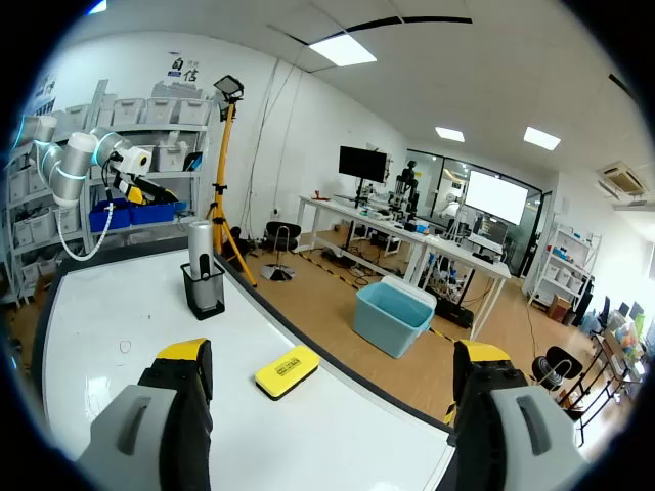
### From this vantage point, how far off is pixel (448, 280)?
Maybe 2.572 m.

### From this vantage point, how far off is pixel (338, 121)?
Maybe 3.258 m.

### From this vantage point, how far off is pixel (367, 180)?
Maybe 3.912 m.

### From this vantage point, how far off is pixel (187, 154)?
Maybe 1.568 m.

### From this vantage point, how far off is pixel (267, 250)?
Maybe 2.722 m.

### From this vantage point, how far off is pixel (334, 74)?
Maybe 2.438 m.

